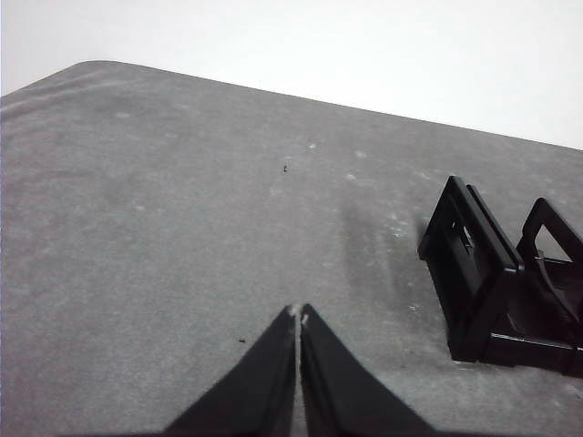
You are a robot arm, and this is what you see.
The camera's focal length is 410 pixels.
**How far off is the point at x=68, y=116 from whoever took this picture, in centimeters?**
~48.4 cm

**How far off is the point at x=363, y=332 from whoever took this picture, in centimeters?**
~28.1 cm

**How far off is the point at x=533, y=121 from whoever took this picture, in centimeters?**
~69.2 cm

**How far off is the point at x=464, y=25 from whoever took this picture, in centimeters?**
~62.0 cm

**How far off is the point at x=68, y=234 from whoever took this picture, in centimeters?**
~31.4 cm

